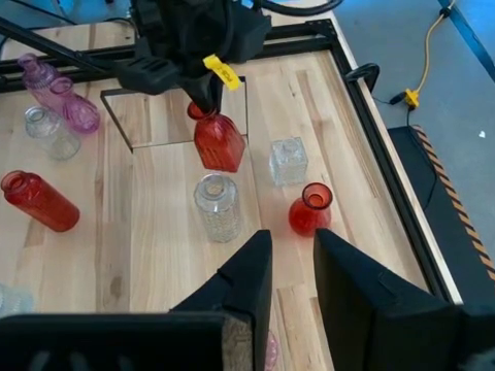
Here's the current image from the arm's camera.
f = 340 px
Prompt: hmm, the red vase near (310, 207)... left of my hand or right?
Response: right

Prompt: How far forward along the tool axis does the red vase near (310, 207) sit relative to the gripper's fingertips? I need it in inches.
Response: approximately 13.1 in

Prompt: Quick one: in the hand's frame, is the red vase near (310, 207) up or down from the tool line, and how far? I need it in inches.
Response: 5.4 in down

